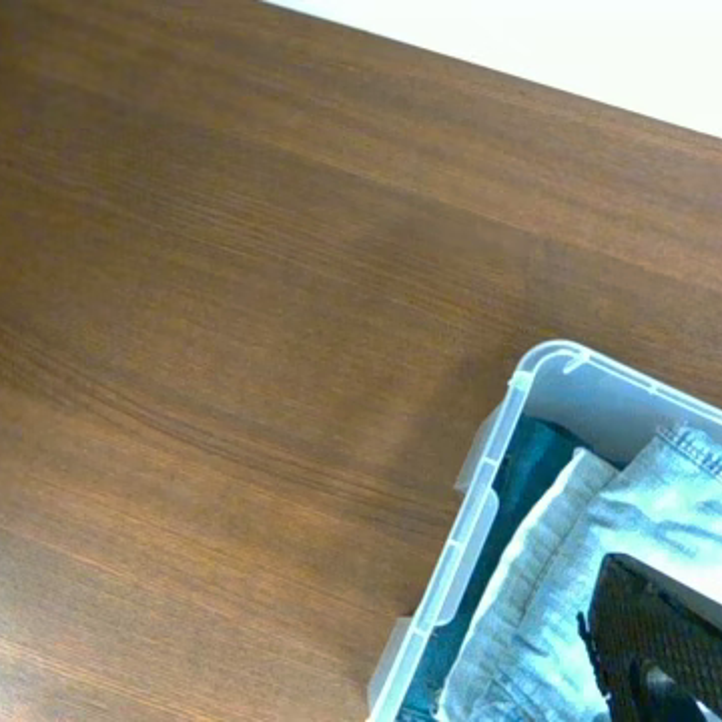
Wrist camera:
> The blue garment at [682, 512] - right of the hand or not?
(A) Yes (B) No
(A) Yes
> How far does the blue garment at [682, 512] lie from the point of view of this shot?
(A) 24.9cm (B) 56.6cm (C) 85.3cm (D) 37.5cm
(D) 37.5cm
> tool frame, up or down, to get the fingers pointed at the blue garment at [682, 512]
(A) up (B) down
(B) down
